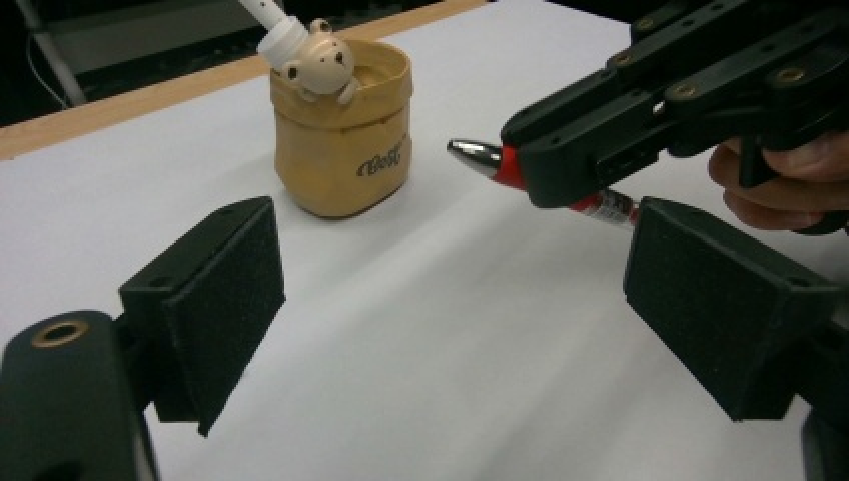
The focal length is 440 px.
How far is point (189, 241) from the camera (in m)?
0.082
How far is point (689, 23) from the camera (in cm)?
14.4
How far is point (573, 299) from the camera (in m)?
0.220
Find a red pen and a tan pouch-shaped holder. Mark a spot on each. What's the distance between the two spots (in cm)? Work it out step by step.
Red pen: pixel (609, 205), depth ≈ 14.7 cm
Tan pouch-shaped holder: pixel (343, 159), depth ≈ 23.3 cm
Difference in the image plane ≈ 11.1 cm
Depth difference = 23.3 − 14.7 = 8.6 cm
Distance = √(difference in the image plane² + depth difference²) = √(11.1² + 8.6²) = 14.0 cm
